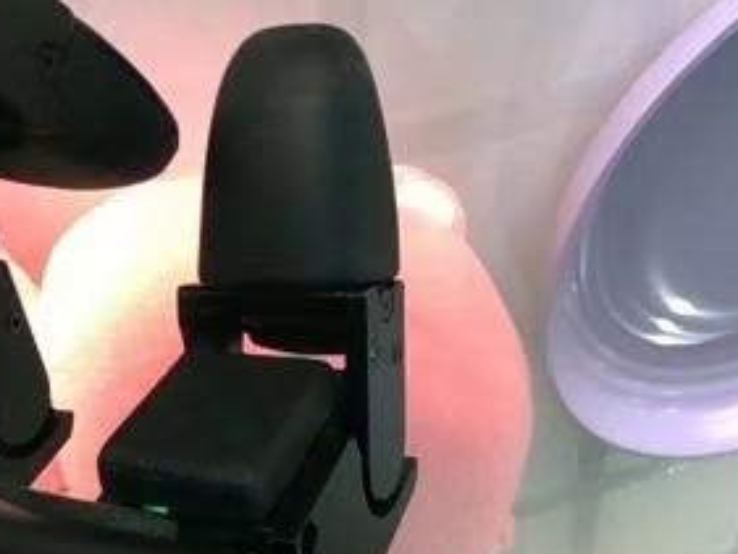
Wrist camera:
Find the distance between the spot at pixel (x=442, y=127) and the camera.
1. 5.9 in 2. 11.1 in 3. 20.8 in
2
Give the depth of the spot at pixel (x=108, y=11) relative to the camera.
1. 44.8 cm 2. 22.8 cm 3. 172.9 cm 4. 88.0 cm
2
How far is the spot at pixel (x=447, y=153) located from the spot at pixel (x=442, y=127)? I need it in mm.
8 mm
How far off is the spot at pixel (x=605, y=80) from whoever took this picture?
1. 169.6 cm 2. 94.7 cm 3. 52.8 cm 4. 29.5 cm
4
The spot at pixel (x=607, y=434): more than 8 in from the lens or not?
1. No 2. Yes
2
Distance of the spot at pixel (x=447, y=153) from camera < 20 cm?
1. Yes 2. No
2
